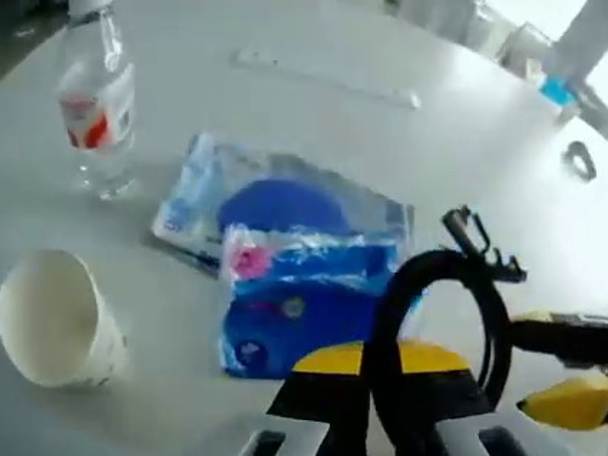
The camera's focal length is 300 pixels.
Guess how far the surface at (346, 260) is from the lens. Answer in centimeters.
22.3 cm
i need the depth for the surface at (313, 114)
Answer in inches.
14.0 in
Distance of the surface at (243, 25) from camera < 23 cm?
no
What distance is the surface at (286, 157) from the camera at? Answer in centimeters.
27.9 cm
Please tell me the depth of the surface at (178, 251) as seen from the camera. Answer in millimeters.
222 mm
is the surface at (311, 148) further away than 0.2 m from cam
yes
